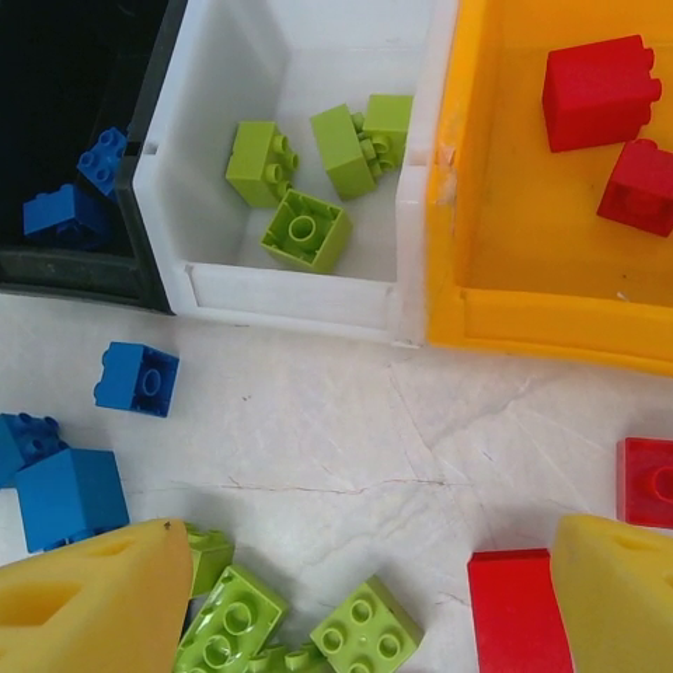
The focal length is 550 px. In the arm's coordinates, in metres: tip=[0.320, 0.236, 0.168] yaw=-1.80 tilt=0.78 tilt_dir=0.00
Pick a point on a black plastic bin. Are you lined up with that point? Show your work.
Black plastic bin: pixel (51, 73)
Where the gripper would land if it went straight down: (448, 523)
Error right in the picture ~ -0.206 m
Error up in the picture ~ 0.245 m
Picture right, in the arm's axes = (cos(yaw), sin(yaw)) = (cos(-1.80), sin(-1.80)) = (-0.227, -0.974)
Picture up, in the arm's axes = (-sin(yaw), cos(yaw)) = (0.974, -0.227)
Move = error right * picture right + error up * picture up = -0.206 * (-0.227, -0.974) + 0.245 * (0.974, -0.227) = (0.285, 0.145) m
Goal = tip + move = (0.320, 0.236) + (0.285, 0.145) = (0.605, 0.381) m
Length of the move = sqrt(0.285**2 + 0.145**2) = 0.320 m
Lined up (within 0.02 m)? 0.320 >= 0.02, so no
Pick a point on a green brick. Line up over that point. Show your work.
Green brick: pixel (309, 230)
Where the gripper would land if it went straight down: (448, 523)
Error right in the picture ~ -0.058 m
Error up in the picture ~ 0.137 m
Picture right, in the arm's axes = (cos(yaw), sin(yaw)) = (cos(-1.80), sin(-1.80)) = (-0.227, -0.974)
Picture up, in the arm's axes = (-sin(yaw), cos(yaw)) = (0.974, -0.227)
Move = error right * picture right + error up * picture up = -0.058 * (-0.227, -0.974) + 0.137 * (0.974, -0.227) = (0.147, 0.025) m
Goal = tip + move = (0.320, 0.236) + (0.147, 0.025) = (0.467, 0.261) m
Length of the move = sqrt(0.147**2 + 0.025**2) = 0.149 m
Lined up already (within 0.02 m)? 0.149 >= 0.02, so no
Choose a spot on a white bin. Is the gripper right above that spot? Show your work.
White bin: pixel (281, 62)
Where the gripper would land if it went straight down: (448, 523)
Error right in the picture ~ -0.077 m
Error up in the picture ~ 0.247 m
Picture right, in the arm's axes = (cos(yaw), sin(yaw)) = (cos(-1.80), sin(-1.80)) = (-0.227, -0.974)
Picture up, in the arm's axes = (-sin(yaw), cos(yaw)) = (0.974, -0.227)
Move = error right * picture right + error up * picture up = -0.077 * (-0.227, -0.974) + 0.247 * (0.974, -0.227) = (0.258, 0.019) m
Goal = tip + move = (0.320, 0.236) + (0.258, 0.019) = (0.578, 0.255) m
Length of the move = sqrt(0.258**2 + 0.019**2) = 0.259 m
Lined up (within 0.02 m)? 0.259 >= 0.02, so no
